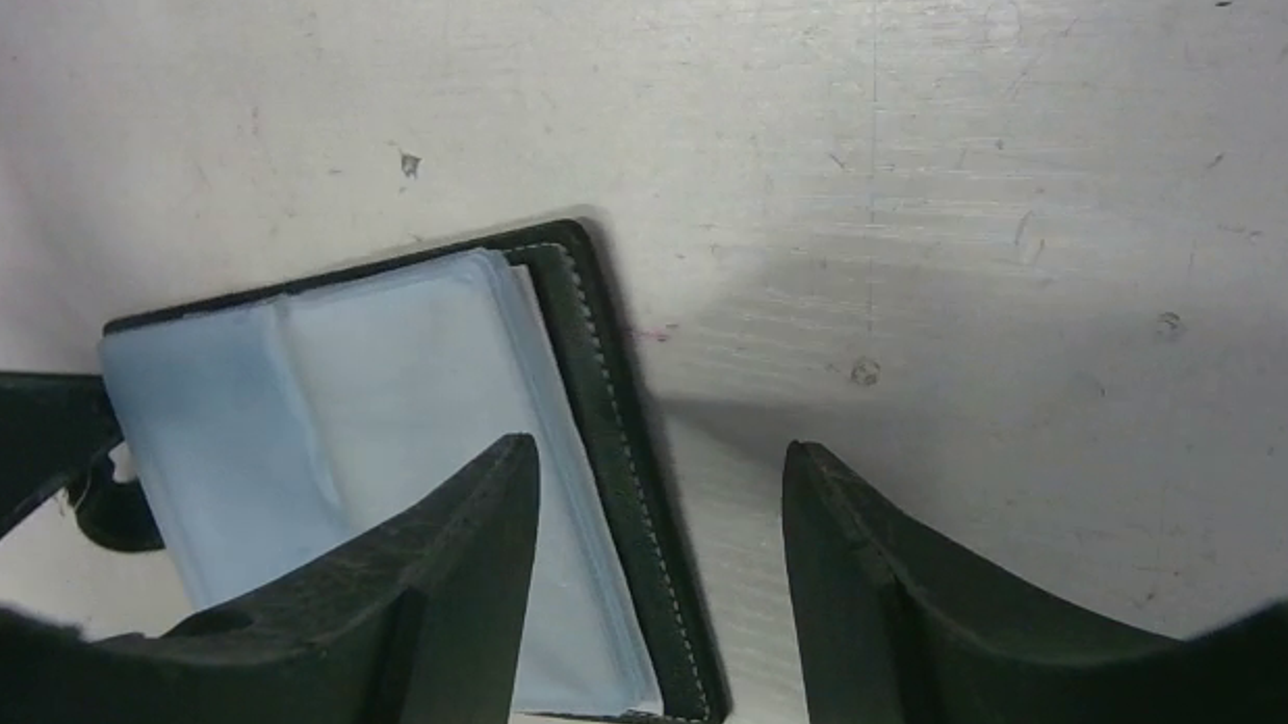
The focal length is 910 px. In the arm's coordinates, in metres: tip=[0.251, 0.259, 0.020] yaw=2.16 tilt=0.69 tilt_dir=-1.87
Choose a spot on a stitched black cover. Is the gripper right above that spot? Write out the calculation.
Stitched black cover: pixel (550, 248)
Spot straight below the gripper: (694, 424)
Error right in the image ≈ -0.025 m
Error up in the image ≈ 0.030 m
Image right, in the arm's axes = (cos(yaw), sin(yaw)) = (cos(2.16), sin(2.16)) = (-0.556, 0.831)
Image up, in the arm's axes = (-sin(yaw), cos(yaw)) = (-0.831, -0.556)
Move = error right * image right + error up * image up = -0.025 * (-0.556, 0.831) + 0.030 * (-0.831, -0.556) = (-0.011, -0.037) m
New position = tip + move = (0.251, 0.259) + (-0.011, -0.037) = (0.240, 0.222) m
Distance to move = sqrt((-0.011)^2 + (-0.037)^2) = 0.039 m
Lined up (within 0.02 m)? 0.039 >= 0.02, so no
